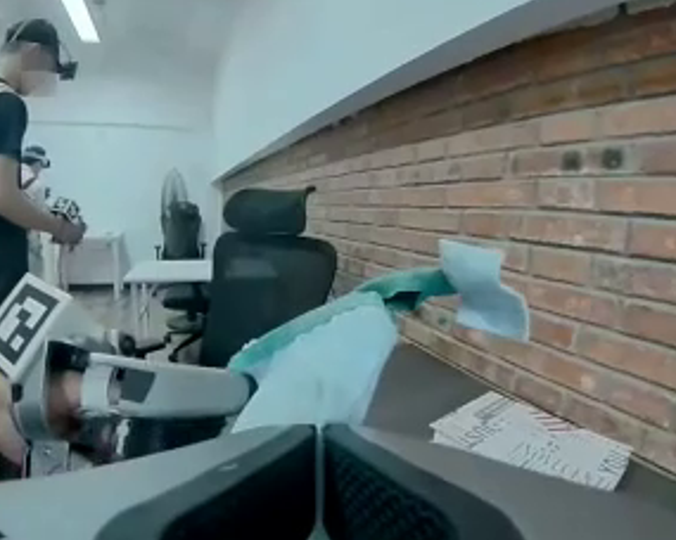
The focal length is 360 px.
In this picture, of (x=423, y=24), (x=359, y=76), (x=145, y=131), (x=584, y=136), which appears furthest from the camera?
(x=145, y=131)

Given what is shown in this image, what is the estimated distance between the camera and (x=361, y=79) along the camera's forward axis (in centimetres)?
87.3

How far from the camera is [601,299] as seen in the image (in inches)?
19.37

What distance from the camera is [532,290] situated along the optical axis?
611 mm

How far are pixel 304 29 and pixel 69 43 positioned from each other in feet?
13.540

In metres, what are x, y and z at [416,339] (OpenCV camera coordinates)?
(0.206, 0.186, 0.932)

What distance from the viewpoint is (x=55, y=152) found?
350.4 cm

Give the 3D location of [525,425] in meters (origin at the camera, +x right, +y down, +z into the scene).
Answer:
(0.284, 0.238, 0.492)

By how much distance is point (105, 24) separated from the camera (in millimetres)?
2987

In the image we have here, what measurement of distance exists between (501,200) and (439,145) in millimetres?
237

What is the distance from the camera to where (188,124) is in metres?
3.979

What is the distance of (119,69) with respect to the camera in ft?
11.652

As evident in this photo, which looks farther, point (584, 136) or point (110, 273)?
point (110, 273)

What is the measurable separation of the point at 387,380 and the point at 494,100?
61.7 cm

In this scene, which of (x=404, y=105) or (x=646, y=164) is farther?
(x=404, y=105)

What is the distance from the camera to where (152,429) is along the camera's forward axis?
0.643 feet

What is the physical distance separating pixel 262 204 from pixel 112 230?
149.92 inches

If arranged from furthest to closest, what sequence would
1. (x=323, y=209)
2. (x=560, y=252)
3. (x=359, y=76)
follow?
(x=323, y=209), (x=359, y=76), (x=560, y=252)

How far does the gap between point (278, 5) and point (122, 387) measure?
6.605 ft

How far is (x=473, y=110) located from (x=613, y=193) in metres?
0.363

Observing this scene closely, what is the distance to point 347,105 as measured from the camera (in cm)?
104.2

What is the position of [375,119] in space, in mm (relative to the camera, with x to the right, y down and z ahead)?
(122, -475, 1070)

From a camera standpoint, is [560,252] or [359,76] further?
[359,76]
